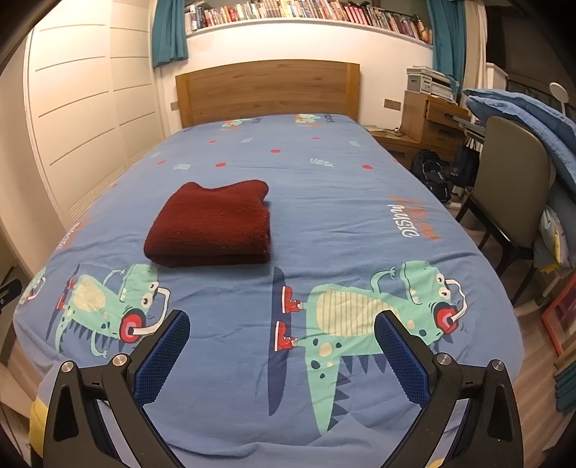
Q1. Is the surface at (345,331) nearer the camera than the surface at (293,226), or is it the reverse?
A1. surface at (345,331)

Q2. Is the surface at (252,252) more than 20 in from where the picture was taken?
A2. No

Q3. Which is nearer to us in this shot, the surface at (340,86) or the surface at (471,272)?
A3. surface at (471,272)

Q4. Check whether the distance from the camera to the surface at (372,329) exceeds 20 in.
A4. No

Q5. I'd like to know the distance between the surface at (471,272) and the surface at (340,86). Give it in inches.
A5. 68

